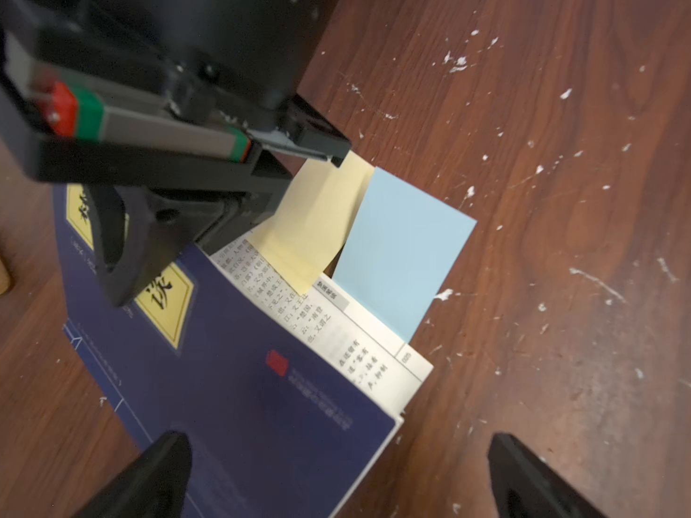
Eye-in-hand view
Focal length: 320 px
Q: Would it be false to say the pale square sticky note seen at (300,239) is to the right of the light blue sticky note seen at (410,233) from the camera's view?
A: yes
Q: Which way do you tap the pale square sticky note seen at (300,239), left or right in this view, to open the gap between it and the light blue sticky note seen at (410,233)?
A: left
